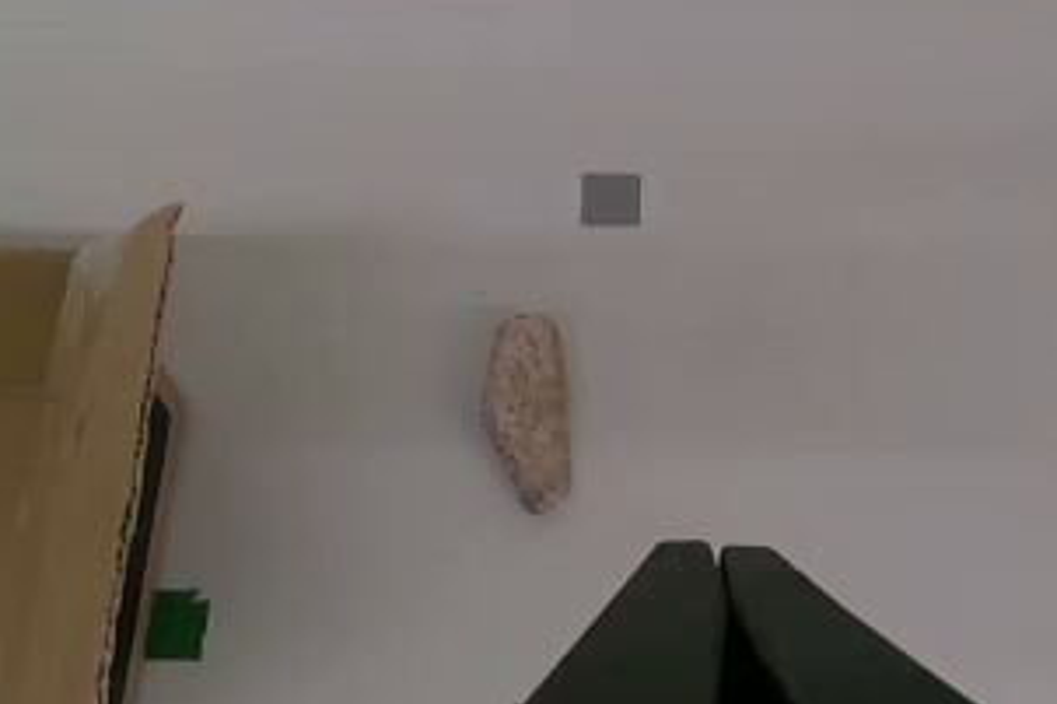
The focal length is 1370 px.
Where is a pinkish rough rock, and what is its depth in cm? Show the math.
Pixel: (526, 380)
Opposite edges: (526, 313), (526, 506)
Size in the image = 506 - 313 = 193 px
Physical size ≈ 7.0 cm
Depth = focal length · physical size / size in the image = 1370 · 7.0 / 193 = 49.7 cm
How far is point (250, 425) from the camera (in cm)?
51.3
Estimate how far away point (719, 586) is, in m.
0.096
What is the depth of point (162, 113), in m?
0.580
